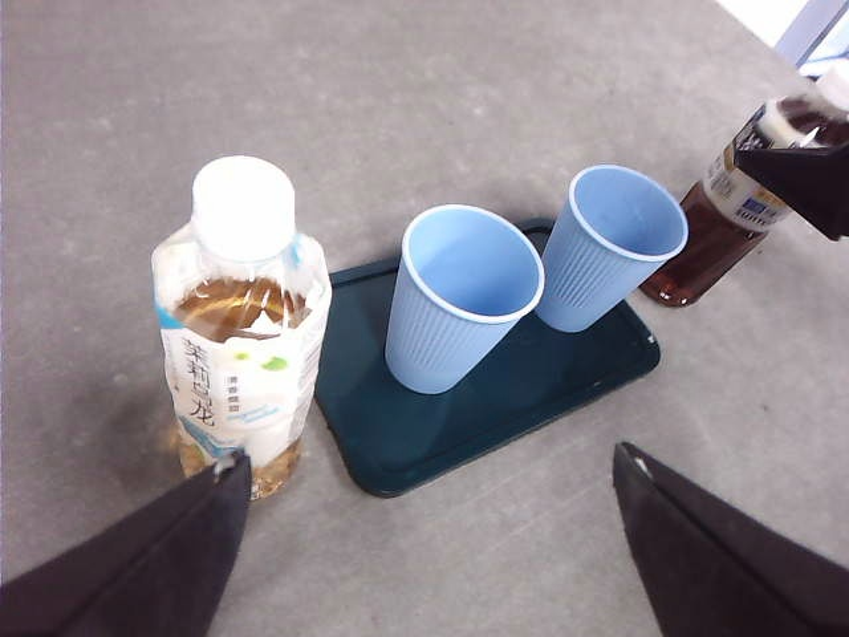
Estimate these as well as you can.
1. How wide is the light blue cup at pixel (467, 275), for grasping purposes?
~0.074m
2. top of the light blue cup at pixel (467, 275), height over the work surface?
~0.113m
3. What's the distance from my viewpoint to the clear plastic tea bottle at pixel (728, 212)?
~0.441m
